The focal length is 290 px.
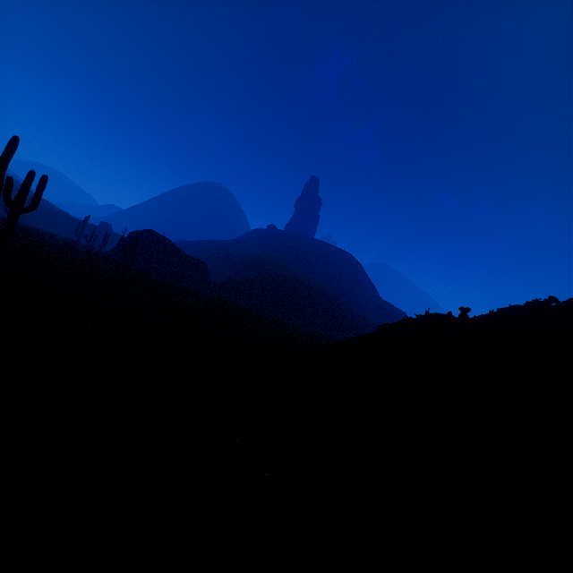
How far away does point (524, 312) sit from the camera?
11.6 meters

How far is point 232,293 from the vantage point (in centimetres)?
3406

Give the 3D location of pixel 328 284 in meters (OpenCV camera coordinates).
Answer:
(9.20, -0.49, 63.31)

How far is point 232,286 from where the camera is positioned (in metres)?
35.8

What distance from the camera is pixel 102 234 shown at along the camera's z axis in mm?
67188

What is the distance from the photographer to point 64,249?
2081 cm

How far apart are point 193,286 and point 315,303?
17.3m

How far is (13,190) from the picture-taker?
6531 centimetres

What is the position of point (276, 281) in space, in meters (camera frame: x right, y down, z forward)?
(-1.49, -0.71, 41.44)

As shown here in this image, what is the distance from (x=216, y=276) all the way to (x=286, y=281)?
18.6 meters

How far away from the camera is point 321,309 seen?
4088 cm

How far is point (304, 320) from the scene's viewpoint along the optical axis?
34.7m

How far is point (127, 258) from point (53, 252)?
9.01 meters

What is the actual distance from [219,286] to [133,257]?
11.8 meters

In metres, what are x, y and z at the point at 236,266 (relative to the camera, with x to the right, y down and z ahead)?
(-9.63, -3.90, 55.50)

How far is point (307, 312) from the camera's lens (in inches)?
1465
